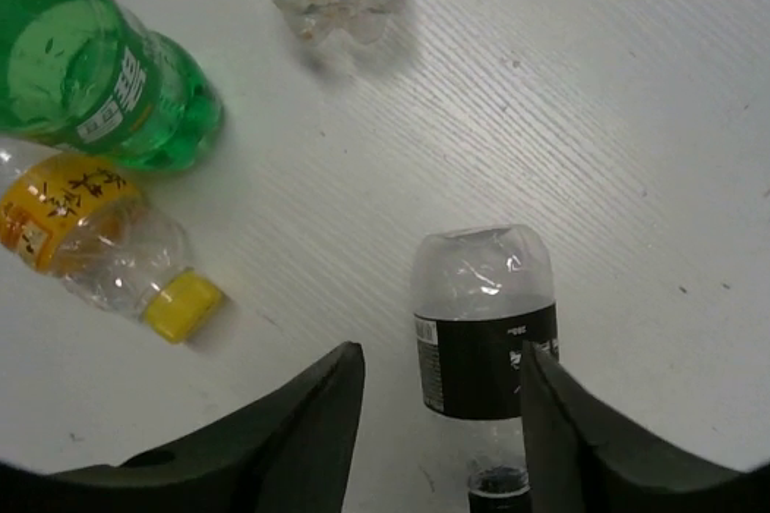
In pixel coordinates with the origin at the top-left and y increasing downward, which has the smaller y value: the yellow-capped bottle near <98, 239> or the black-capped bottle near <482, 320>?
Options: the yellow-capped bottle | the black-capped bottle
the yellow-capped bottle
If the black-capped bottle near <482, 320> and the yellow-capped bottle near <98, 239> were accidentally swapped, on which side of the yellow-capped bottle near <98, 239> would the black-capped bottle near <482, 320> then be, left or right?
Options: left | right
left
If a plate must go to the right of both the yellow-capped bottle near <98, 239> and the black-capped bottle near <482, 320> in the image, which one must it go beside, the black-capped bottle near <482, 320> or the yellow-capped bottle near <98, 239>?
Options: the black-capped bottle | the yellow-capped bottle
the black-capped bottle
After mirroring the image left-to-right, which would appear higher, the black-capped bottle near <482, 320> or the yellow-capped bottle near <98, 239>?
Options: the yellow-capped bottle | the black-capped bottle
the yellow-capped bottle
